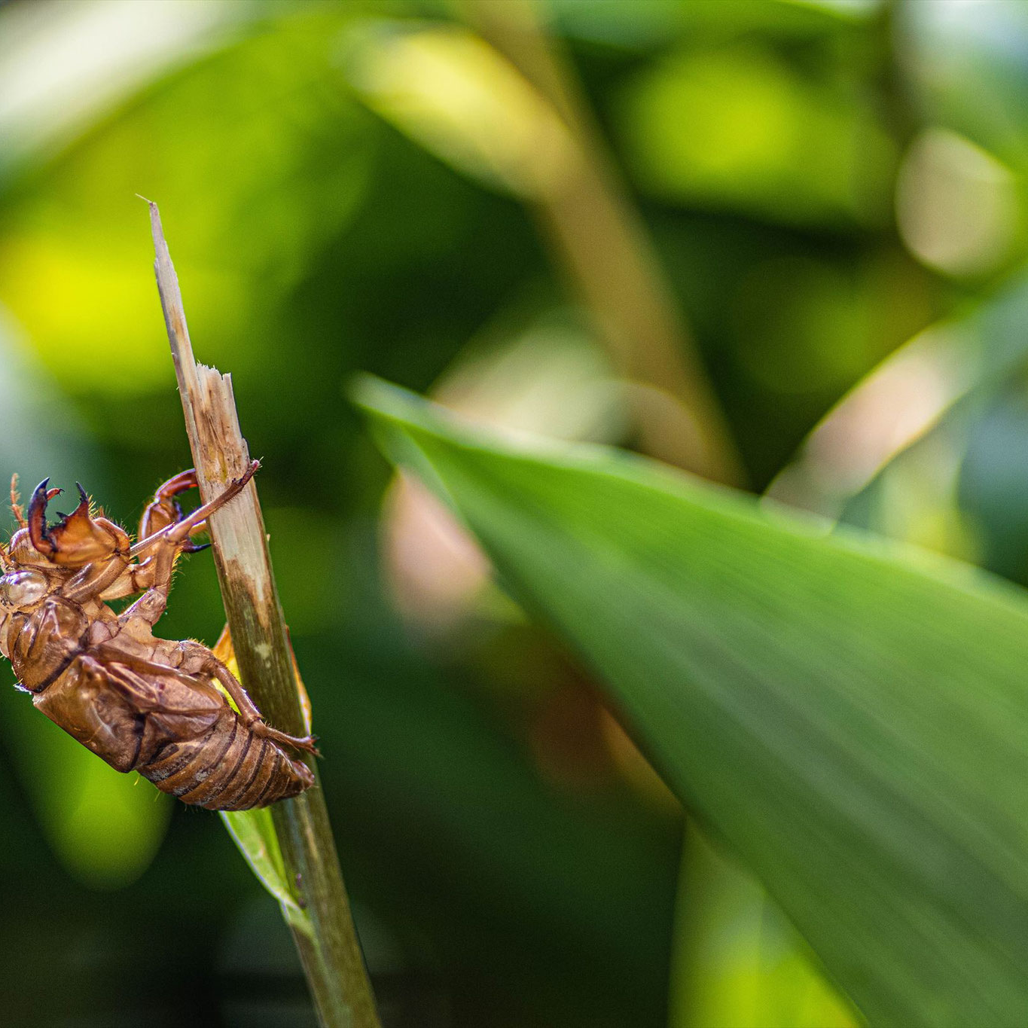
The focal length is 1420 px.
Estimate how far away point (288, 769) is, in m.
0.081
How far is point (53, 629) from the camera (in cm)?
10.6
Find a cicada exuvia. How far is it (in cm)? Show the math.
Pixel: (126, 655)
Opposite edges: (13, 486), (253, 806)
Apparent size = √((253 − 13)² + (806 − 486)²) = 400 px
True size ≈ 2.9 cm
Depth = focal length × true size ÷ apparent size = 1420 × 2.9 ÷ 400 = 10.3 cm
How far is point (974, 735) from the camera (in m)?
0.073
